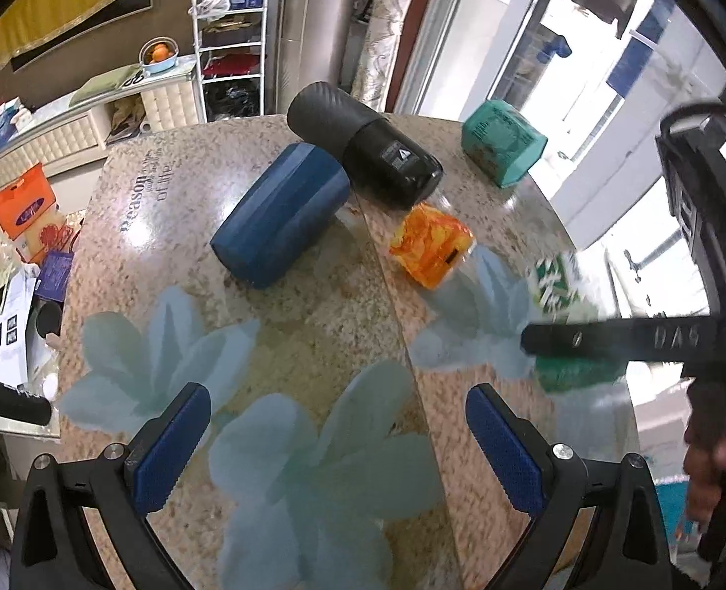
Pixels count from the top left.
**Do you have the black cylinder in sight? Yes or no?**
Yes

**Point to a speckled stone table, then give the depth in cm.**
<300, 316>, 24.4 cm

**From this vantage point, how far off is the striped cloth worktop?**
Not in the image

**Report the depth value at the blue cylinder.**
21.5 cm

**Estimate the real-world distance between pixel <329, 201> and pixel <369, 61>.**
130.7 cm

